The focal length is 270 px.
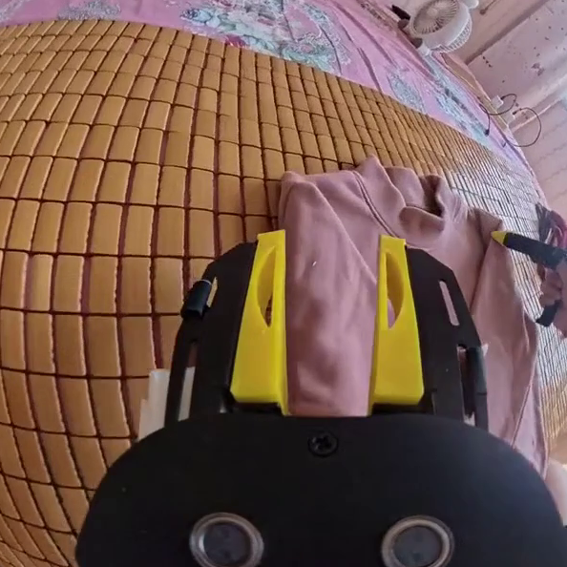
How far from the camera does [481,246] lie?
0.35 m

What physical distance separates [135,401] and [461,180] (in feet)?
1.98

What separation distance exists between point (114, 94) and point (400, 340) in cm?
33.4

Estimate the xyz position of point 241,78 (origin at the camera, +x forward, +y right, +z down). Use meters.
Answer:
(0.287, -0.067, -0.262)

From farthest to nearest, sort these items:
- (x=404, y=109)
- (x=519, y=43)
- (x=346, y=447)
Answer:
(x=519, y=43) > (x=404, y=109) > (x=346, y=447)

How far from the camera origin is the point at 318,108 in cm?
32.5

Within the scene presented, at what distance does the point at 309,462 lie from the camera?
0.05 meters

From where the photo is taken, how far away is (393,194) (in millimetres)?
300

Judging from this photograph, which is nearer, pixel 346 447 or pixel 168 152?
pixel 346 447

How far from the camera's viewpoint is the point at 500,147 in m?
0.66

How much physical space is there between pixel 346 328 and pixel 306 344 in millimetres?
40

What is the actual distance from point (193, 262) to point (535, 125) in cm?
198.8

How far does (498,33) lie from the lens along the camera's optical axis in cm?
82.7

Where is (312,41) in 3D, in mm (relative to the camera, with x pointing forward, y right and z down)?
(383, 36, -466)

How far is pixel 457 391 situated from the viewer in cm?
6.0

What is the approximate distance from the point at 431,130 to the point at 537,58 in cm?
152.5

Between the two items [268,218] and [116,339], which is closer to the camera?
[116,339]

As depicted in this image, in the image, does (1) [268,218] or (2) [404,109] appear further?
(2) [404,109]

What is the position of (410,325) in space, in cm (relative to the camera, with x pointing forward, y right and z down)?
(7.6, 3.8, 1.4)

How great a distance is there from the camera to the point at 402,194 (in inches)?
12.29

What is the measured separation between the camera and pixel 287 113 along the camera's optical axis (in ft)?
0.98

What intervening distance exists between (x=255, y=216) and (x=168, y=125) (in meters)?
0.13

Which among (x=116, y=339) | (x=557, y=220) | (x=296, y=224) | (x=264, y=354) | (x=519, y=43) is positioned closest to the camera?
(x=264, y=354)
